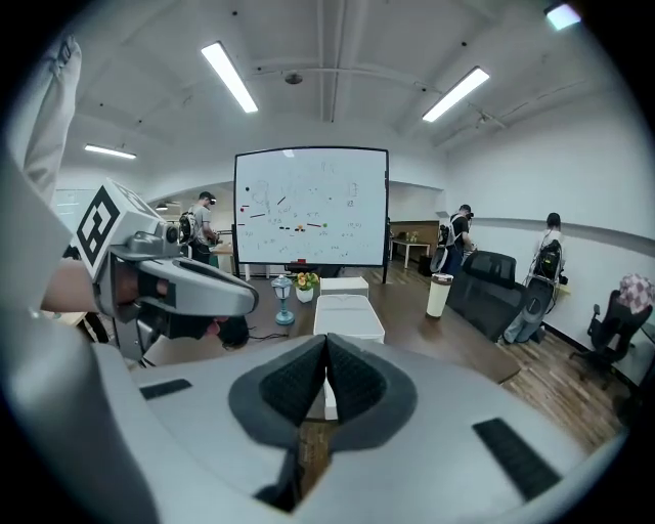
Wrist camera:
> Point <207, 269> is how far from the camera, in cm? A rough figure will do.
Approximately 17 centimetres.
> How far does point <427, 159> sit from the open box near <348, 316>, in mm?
Roughly 3910 millimetres in a straight line.
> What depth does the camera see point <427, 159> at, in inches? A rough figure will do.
Looks like 106 inches.
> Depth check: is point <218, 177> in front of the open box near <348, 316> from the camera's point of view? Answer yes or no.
no
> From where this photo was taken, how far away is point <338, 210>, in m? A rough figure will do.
It's about 1.07 metres away.
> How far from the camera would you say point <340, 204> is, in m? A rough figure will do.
Estimated at 1.06 metres.
